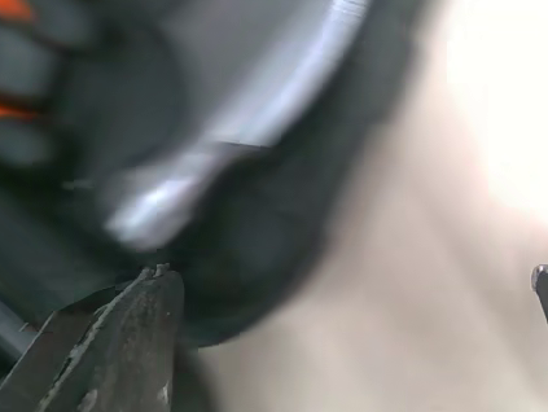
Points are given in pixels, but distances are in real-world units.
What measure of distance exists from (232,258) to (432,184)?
0.05m

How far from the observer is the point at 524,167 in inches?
4.02

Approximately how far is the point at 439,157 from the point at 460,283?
0.03 m

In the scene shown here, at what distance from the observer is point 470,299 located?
105 millimetres

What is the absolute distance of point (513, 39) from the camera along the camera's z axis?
0.10 metres

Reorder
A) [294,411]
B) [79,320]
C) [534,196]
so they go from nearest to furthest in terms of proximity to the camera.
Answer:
[79,320] → [534,196] → [294,411]

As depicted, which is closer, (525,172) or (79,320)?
(79,320)

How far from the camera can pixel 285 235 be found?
0.11 meters

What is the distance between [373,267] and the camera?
0.12 m

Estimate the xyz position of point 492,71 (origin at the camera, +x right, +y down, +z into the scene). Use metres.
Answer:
(0.047, -0.029, 0.106)

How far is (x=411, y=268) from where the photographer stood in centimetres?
11.1

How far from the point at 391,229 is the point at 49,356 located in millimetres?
74

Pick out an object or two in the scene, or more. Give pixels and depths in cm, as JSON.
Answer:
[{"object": "hammer", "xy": [283, 87], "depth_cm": 10.2}]

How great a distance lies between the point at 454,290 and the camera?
10.7 cm

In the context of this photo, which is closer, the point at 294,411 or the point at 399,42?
the point at 399,42

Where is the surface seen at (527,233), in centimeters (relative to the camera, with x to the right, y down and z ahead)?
(5.2, 0.6, 10.0)

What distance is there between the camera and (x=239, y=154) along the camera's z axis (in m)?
0.11

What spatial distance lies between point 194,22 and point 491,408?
105 millimetres
